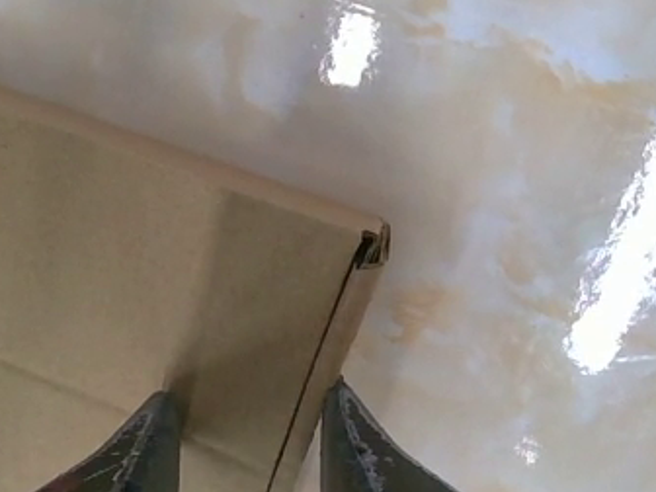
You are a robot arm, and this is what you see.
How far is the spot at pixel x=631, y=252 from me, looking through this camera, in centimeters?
15.0 centimeters.
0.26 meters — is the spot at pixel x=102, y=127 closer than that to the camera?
Yes.
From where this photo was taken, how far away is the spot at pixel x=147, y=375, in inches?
5.7 inches.
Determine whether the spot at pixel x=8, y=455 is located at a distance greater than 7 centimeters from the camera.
Yes.
